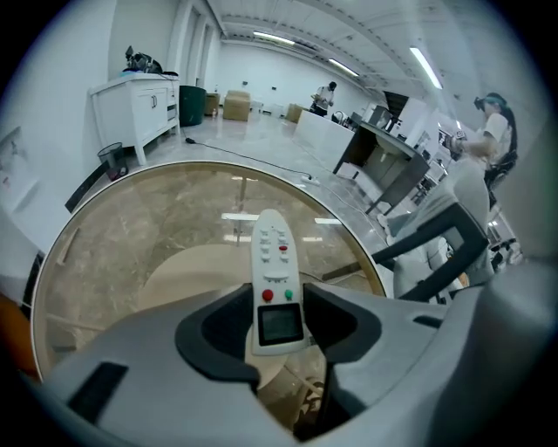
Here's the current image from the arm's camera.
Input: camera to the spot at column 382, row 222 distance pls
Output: 48.1 in
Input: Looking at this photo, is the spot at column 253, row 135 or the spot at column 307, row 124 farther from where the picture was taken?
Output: the spot at column 307, row 124
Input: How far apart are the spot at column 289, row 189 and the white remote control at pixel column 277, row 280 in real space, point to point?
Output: 9.2 in
